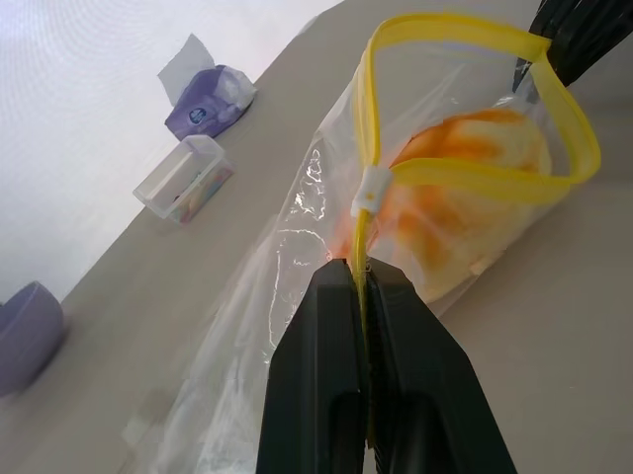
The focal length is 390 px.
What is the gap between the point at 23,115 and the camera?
63.0cm

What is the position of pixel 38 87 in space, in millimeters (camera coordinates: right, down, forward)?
(-457, -253, 632)

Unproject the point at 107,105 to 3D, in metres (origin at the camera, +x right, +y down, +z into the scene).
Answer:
(-0.380, -0.248, 0.705)

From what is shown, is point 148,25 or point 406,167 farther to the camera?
point 148,25

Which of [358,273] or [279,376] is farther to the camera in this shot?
[358,273]

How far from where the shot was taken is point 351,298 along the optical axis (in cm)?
7.5

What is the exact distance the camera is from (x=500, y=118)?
0.151m

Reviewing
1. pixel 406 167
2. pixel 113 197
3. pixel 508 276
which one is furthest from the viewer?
pixel 113 197

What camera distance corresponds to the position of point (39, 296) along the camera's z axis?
1.357 feet

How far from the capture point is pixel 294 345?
0.223 feet

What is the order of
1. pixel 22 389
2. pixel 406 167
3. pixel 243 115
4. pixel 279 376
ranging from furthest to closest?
pixel 243 115, pixel 22 389, pixel 406 167, pixel 279 376

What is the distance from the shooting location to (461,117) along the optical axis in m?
0.150

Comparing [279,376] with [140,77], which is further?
[140,77]

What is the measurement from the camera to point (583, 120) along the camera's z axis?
0.152m

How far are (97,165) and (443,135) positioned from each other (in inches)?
29.08

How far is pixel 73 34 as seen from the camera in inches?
25.54

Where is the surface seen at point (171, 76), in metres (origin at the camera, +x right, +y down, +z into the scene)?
(-0.225, -0.257, 0.603)

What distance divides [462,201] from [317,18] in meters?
0.708

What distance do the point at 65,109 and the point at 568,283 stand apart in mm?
783

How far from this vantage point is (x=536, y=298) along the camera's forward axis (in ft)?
0.446

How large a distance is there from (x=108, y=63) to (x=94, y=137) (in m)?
0.135

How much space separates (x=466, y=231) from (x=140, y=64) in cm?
76.7

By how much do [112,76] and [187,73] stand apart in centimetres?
20.6
